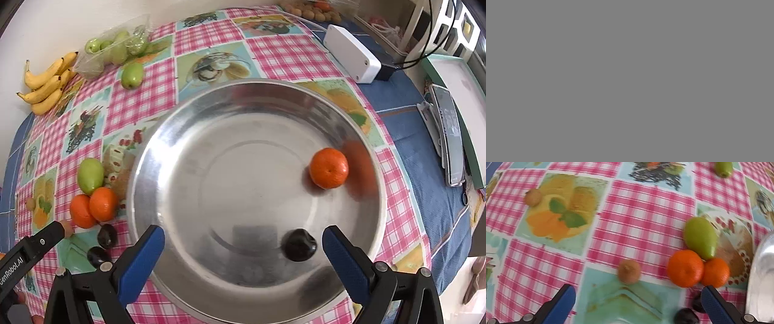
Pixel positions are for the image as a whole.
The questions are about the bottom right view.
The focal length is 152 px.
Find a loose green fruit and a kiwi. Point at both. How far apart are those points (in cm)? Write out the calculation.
Loose green fruit: pixel (724, 166), depth: about 21.0 cm
Kiwi: pixel (629, 271), depth: about 14.6 cm
Difference across the image: about 22.6 cm
Depth difference = 21.0 - 14.6 = 6.4 cm
Distance = sqrt(difference across the image^2 + depth difference^2) = sqrt(22.6^2 + 6.4^2) = 23.5 cm
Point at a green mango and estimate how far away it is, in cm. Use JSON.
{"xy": [701, 238], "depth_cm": 15.5}
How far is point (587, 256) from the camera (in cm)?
16.8
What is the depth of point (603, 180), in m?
0.205
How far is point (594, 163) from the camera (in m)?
0.215
